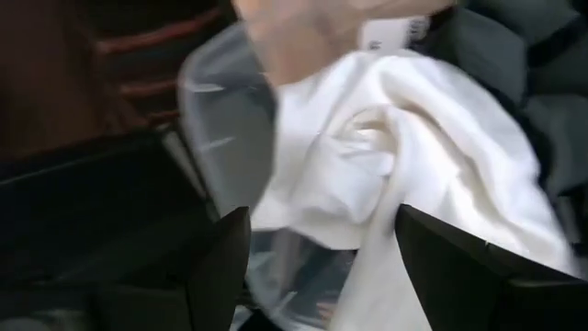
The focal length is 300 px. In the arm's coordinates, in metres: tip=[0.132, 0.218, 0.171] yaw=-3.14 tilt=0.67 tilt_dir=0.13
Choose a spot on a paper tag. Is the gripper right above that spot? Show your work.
Paper tag: at (387, 35)
Going straight down, the gripper lands at: (450, 116)
Error right in the picture: about -0.015 m
Error up in the picture: about 0.059 m
Picture right, in the arm's axes = (cos(yaw), sin(yaw)) = (cos(-3.14), sin(-3.14)) = (-1.000, -0.002)
Picture up, in the arm's axes = (-sin(yaw), cos(yaw)) = (0.002, -1.000)
Move = error right * picture right + error up * picture up = -0.015 * (-1.000, -0.002) + 0.059 * (0.002, -1.000) = (0.015, -0.059) m
Target = tip + move = (0.132, 0.218) + (0.015, -0.059) = (0.147, 0.159) m
Distance to move = sqrt(0.015^2 + (-0.059)^2) = 0.061 m
Lined up (within 0.02 m)? 0.061 >= 0.02, so no
